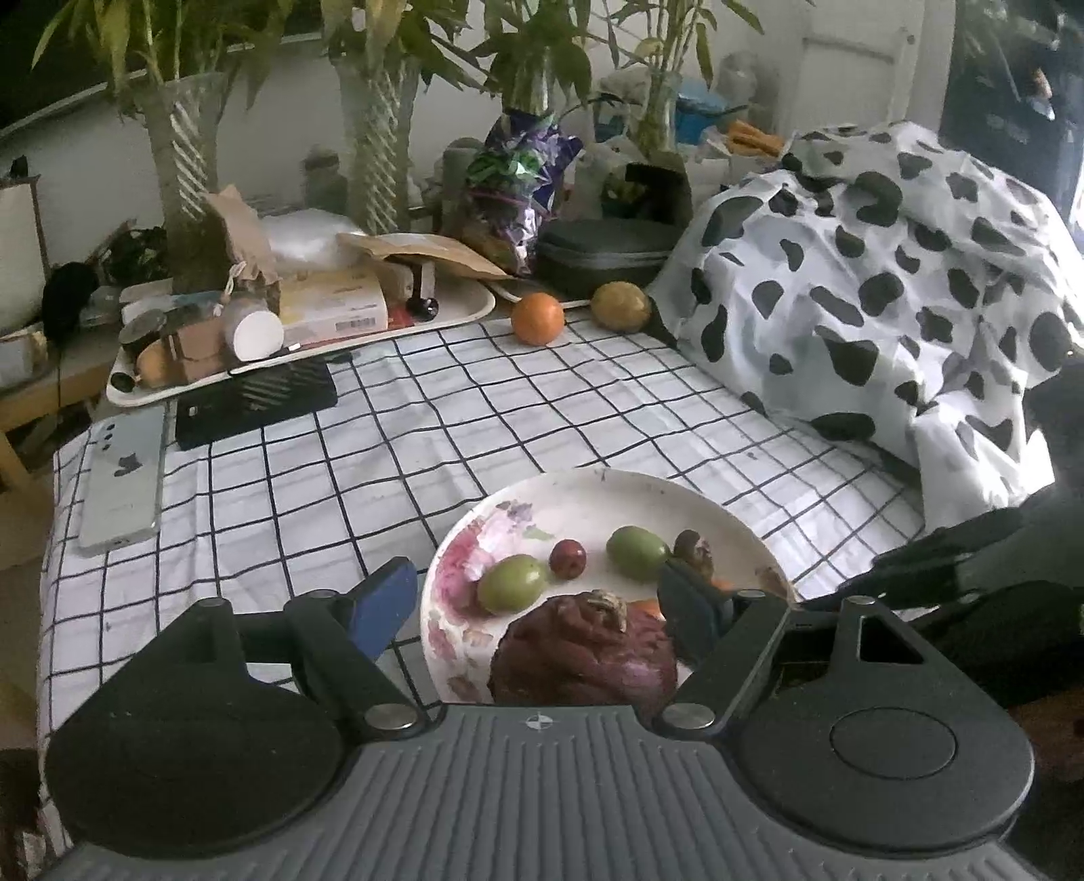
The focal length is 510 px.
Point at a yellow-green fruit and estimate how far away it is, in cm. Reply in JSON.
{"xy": [620, 307], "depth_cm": 50.8}
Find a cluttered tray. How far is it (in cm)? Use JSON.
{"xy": [299, 339], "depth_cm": 44.4}
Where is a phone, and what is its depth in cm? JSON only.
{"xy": [122, 475], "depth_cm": 29.5}
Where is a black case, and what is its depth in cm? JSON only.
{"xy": [603, 251], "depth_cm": 52.3}
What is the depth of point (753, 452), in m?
0.40
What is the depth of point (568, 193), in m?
0.76
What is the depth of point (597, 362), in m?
0.48
